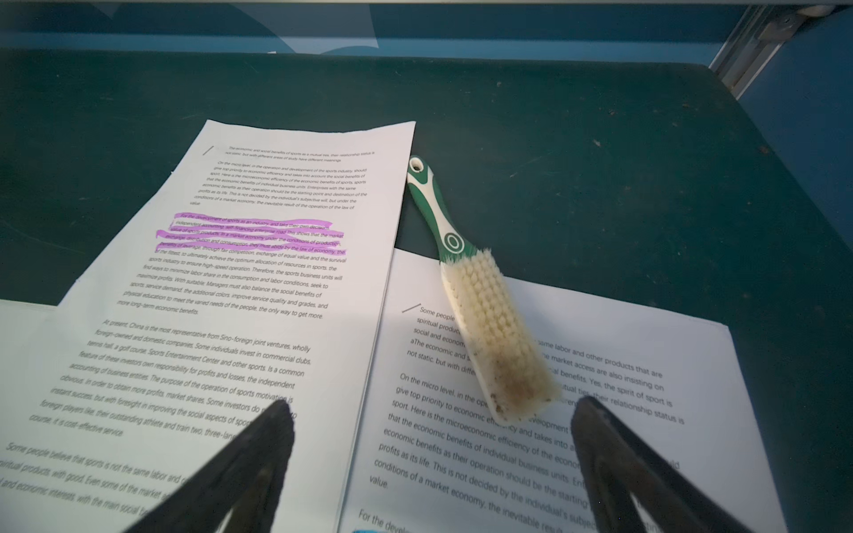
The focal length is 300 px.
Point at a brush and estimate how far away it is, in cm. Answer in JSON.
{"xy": [488, 323], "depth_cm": 15.8}
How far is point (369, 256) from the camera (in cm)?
20.9
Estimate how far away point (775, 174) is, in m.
0.241
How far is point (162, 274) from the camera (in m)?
0.206
